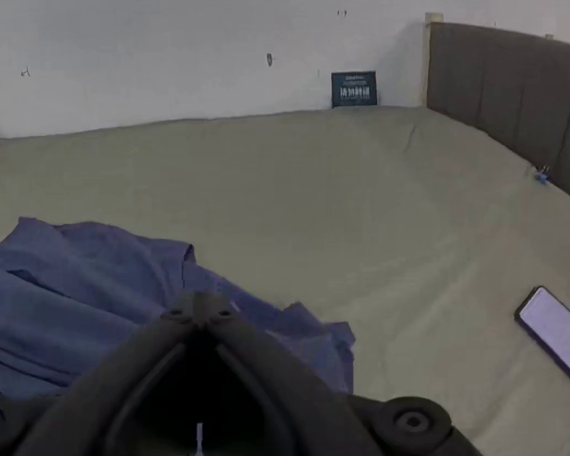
the spot at (x=456, y=13) camera range: 92 centimeters
distance from camera to the spot at (x=188, y=122): 96 centimeters
estimated depth of the spot at (x=164, y=136): 85 centimeters
the spot at (x=405, y=189) depth: 57 centimeters
measured distance the spot at (x=137, y=379) to the spot at (x=464, y=231): 52 centimeters
true distance the spot at (x=188, y=122) to the spot at (x=298, y=240): 71 centimeters
